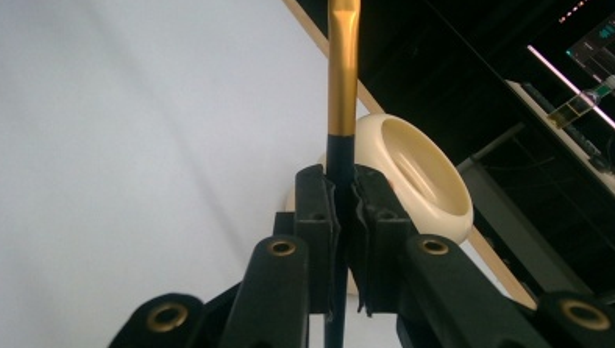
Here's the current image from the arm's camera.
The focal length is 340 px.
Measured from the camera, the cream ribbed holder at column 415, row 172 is 26.4 cm away.
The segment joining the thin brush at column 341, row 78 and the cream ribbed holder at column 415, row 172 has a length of 19.4 cm.
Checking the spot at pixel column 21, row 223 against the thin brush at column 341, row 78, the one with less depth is the thin brush at column 341, row 78.
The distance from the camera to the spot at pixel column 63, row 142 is 19.0 cm.
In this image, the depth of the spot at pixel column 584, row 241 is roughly 148.4 cm.
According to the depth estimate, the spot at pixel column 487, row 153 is 167.5 cm from the camera.
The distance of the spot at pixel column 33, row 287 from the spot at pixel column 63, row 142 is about 8.3 cm.
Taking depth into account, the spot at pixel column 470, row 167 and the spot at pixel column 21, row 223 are 175.4 cm apart.
